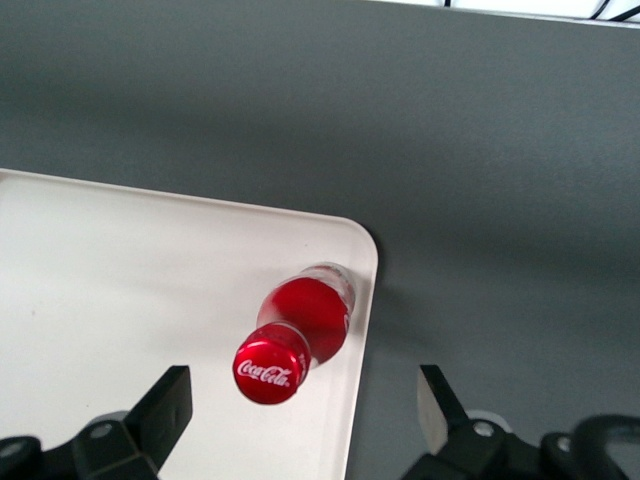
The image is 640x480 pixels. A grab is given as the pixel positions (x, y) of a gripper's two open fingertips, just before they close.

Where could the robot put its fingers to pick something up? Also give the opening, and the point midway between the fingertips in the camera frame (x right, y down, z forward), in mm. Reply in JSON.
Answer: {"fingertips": [[236, 318], [327, 378]], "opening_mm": 53, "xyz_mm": [-21, 53, 188]}

